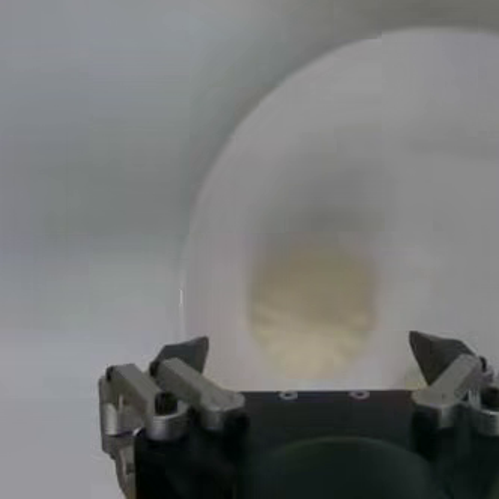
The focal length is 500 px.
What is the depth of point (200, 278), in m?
0.294
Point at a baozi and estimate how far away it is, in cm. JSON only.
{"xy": [314, 304], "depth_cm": 31.2}
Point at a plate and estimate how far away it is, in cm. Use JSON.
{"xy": [481, 173], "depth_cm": 31.3}
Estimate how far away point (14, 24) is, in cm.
29.3
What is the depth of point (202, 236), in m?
0.290
